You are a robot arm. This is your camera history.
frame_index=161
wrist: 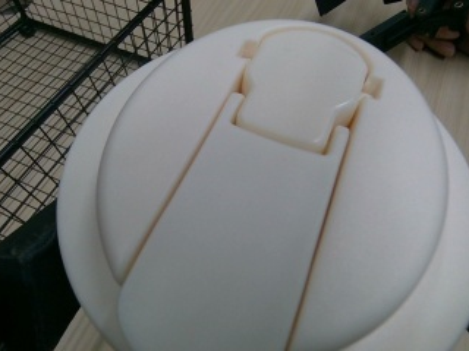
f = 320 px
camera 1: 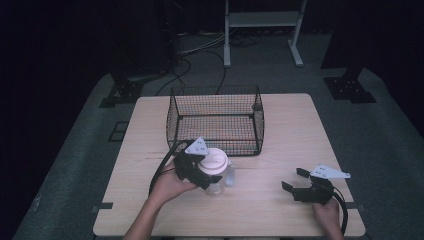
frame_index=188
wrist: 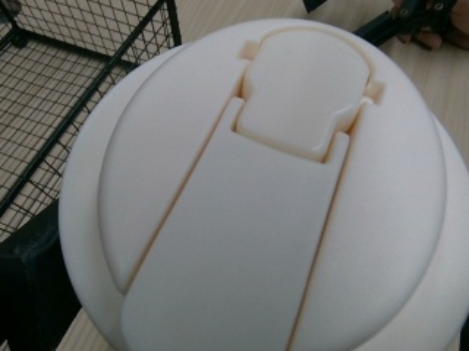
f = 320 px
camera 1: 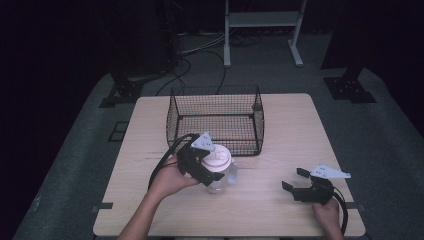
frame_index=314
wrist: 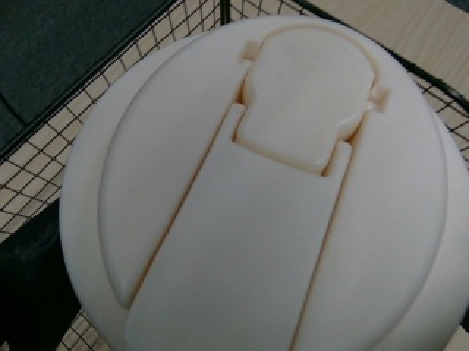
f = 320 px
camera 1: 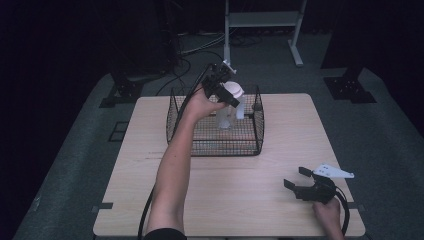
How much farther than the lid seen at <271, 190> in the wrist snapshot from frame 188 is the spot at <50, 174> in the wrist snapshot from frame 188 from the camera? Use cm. 21.1 centimeters
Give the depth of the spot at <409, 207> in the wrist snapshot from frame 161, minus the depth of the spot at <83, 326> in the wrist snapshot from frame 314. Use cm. -21.9 centimeters
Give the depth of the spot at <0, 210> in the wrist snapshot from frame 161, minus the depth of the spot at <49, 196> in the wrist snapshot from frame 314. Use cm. -7.2 centimeters
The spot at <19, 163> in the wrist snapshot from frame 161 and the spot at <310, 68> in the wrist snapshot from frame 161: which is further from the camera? the spot at <19, 163> in the wrist snapshot from frame 161
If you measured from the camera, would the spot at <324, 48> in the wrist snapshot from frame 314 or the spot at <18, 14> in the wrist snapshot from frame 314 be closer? the spot at <324, 48> in the wrist snapshot from frame 314
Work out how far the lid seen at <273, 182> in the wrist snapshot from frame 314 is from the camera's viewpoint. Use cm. 6.0 centimeters
